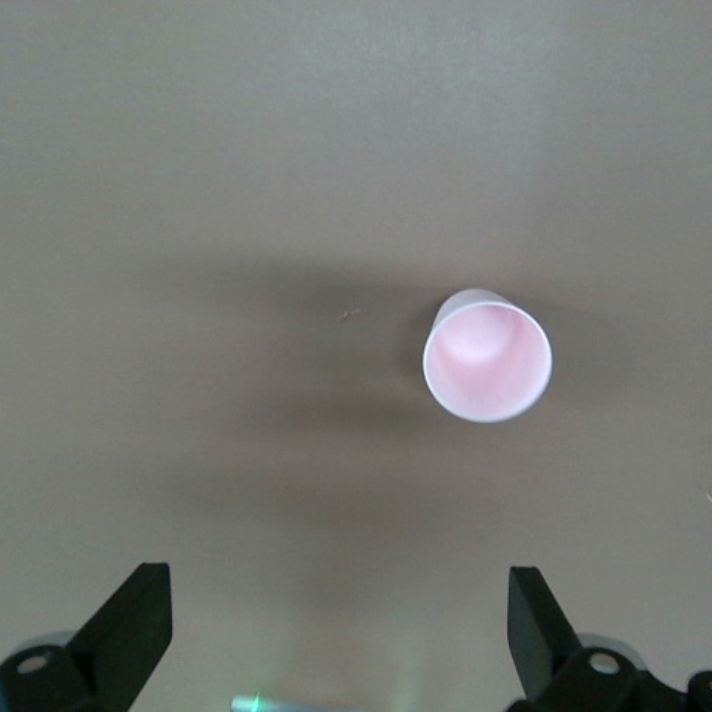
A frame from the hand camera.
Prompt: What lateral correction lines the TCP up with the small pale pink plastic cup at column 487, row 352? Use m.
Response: Probably 0.089 m to the right.

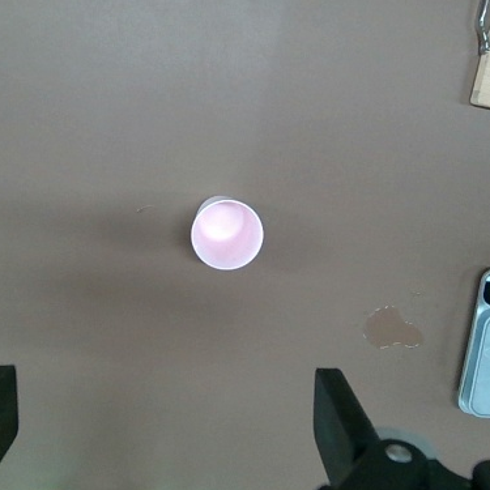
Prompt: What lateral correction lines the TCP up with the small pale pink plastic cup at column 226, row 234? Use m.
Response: Probably 0.042 m to the right.

